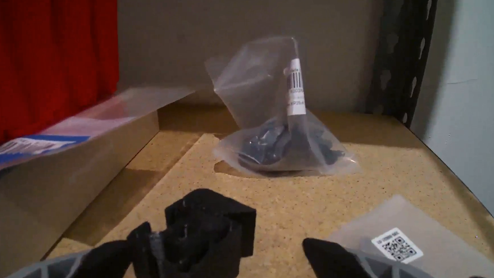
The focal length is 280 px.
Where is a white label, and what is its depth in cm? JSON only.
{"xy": [398, 248], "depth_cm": 11.7}
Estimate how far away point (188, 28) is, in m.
0.301
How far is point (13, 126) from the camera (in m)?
0.114
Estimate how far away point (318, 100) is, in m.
0.313
